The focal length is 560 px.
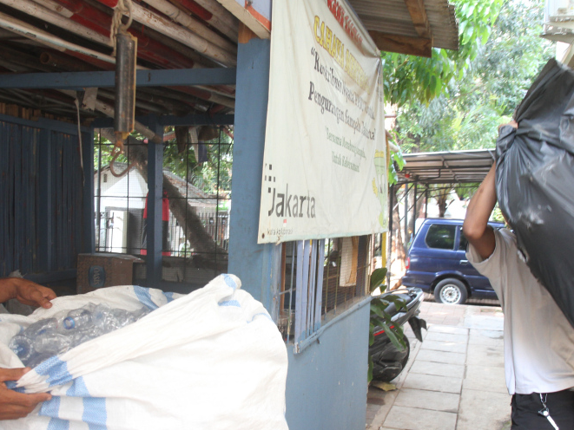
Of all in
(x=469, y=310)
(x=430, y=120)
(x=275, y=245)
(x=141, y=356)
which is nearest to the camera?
(x=141, y=356)

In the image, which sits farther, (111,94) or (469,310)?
(469,310)

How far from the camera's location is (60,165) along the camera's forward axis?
4.36m

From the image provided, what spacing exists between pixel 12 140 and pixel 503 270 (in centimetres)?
324

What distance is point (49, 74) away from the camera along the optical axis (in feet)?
8.03

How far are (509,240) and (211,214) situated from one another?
109 inches

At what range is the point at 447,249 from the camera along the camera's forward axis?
35.6 feet

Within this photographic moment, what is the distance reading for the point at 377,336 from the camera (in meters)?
5.39

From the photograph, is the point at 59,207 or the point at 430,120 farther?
the point at 430,120

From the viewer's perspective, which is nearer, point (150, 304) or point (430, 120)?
point (150, 304)

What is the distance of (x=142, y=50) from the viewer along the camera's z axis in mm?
2425

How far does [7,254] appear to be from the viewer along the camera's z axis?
12.5ft

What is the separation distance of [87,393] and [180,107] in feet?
10.7

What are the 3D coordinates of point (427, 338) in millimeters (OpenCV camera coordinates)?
(1987, 1757, 7922)

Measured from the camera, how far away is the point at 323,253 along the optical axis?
2731mm

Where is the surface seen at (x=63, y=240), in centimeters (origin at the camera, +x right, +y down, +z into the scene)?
(-179, 21, 442)

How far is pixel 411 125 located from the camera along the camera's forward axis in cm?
1477

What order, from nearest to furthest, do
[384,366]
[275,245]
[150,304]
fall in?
[150,304] → [275,245] → [384,366]

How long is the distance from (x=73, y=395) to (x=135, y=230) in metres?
3.80

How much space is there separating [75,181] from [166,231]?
0.84 meters

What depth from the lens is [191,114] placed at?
435cm

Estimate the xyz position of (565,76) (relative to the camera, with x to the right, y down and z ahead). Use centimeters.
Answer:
(100, -50, 207)

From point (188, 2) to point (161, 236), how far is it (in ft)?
9.76
